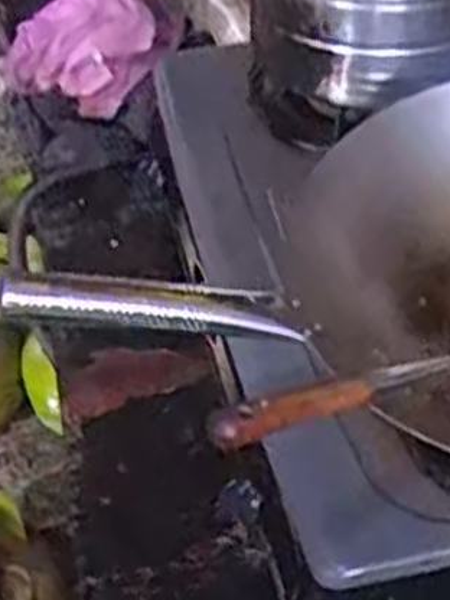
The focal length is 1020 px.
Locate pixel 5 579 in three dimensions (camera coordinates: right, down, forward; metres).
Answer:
(-0.289, 0.367, 1.331)

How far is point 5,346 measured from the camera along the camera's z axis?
1.663 metres

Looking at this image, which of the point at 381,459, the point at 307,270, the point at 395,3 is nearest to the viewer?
the point at 381,459

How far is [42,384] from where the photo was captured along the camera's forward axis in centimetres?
167.7

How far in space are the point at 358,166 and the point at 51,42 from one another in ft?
1.865

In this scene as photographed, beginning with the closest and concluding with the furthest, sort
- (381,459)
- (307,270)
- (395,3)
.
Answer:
(381,459), (307,270), (395,3)

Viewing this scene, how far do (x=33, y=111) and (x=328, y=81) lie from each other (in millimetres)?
501

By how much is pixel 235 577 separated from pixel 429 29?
57.8cm

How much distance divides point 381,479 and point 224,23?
2.731 feet

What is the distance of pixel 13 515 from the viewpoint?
1.395 m

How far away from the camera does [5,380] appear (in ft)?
5.574

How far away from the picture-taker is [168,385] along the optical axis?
101.4 cm

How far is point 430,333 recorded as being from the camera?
0.801 meters

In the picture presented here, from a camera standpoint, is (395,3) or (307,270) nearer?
(307,270)

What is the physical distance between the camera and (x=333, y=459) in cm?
72.3

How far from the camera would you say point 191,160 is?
1070 millimetres

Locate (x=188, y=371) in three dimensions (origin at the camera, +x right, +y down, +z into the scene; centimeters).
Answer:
(-3.7, 7.1, 101.4)

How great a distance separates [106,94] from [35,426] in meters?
0.713

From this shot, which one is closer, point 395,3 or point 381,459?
point 381,459

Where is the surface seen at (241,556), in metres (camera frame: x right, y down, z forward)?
(0.014, 0.216, 0.851)

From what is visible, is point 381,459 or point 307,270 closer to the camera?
point 381,459

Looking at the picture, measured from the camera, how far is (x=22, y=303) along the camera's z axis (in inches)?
24.71

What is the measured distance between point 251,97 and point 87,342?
0.312 meters
